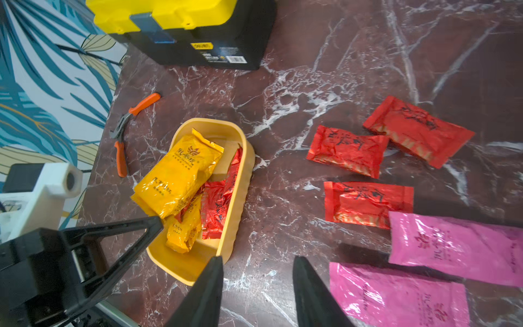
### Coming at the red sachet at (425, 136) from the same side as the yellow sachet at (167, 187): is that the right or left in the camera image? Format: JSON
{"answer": "left"}

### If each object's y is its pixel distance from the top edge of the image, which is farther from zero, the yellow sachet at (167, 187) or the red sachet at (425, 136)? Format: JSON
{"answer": "the yellow sachet"}

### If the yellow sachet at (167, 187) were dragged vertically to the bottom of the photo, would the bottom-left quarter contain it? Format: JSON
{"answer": "yes"}

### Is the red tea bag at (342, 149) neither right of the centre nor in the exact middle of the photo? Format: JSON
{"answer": "no"}

